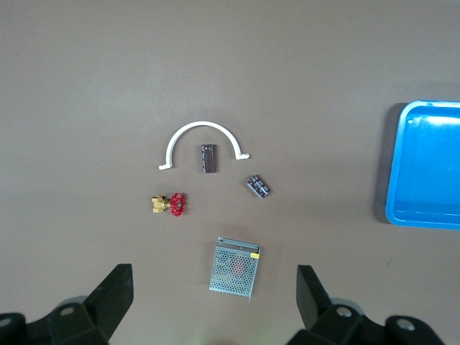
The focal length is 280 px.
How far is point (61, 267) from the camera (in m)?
0.70
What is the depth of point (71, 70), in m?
0.61
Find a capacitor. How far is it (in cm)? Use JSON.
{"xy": [208, 159], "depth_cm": 60.4}
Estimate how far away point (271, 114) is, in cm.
60.5
